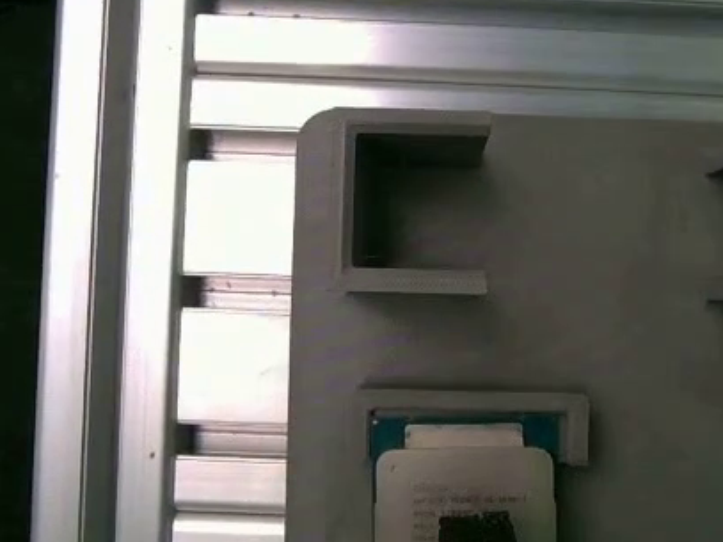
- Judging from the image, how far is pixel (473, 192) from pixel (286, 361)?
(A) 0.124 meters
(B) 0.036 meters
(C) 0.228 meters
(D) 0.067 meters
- D
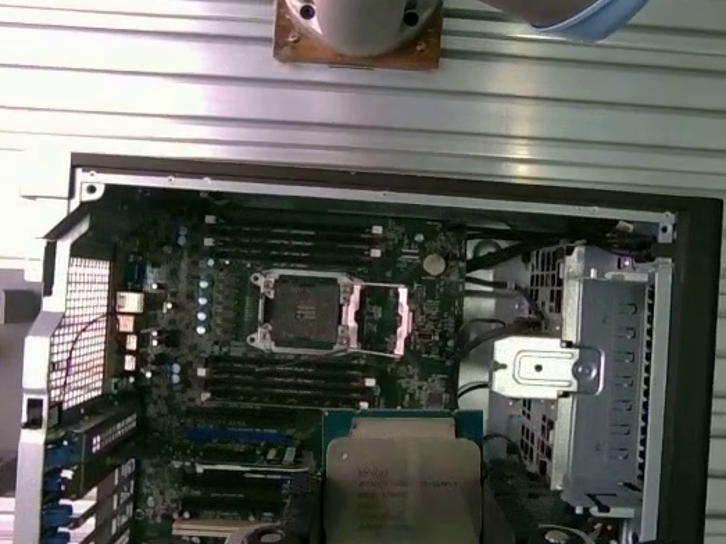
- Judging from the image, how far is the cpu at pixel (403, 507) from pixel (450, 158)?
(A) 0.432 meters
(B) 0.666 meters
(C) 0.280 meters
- A
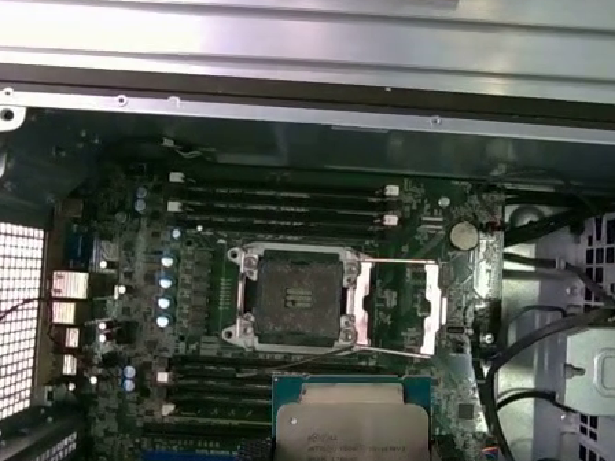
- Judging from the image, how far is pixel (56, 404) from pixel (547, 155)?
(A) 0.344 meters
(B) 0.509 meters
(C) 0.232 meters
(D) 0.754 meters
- A
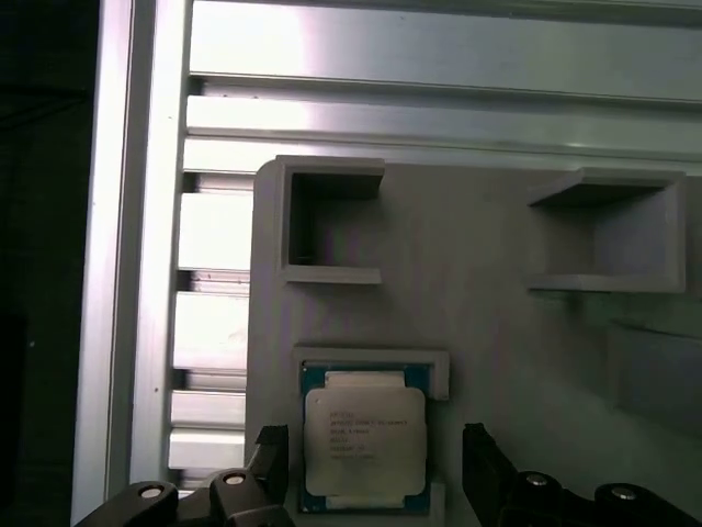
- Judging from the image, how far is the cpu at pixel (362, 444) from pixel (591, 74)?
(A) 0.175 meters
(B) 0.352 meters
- A
